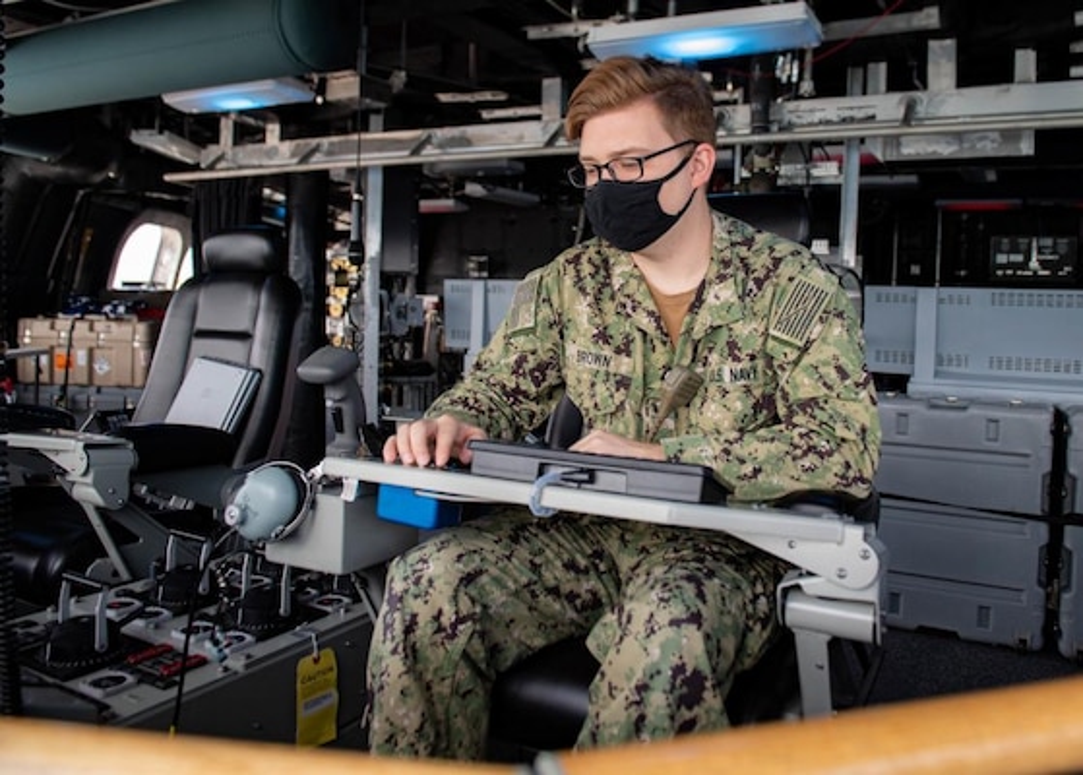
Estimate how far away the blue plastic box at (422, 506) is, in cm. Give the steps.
Opposite edges: (376, 498), (460, 519)
True size ≈ 13.4 cm
Apparent size = √((460 - 376)² + (519 - 498)²) = 87 px
Focal length ≈ 950 px
Distance = focal length × true size / apparent size = 950 × 13.4 / 87 = 146.3 cm
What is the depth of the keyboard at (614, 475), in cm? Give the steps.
Opposite edges: (470, 456), (724, 488)
True size ≈ 33.6 cm
Apparent size = √((724 - 470)² + (488 - 456)²) = 256 px
Distance = focal length × true size / apparent size = 950 × 33.6 / 256 = 124.7 cm
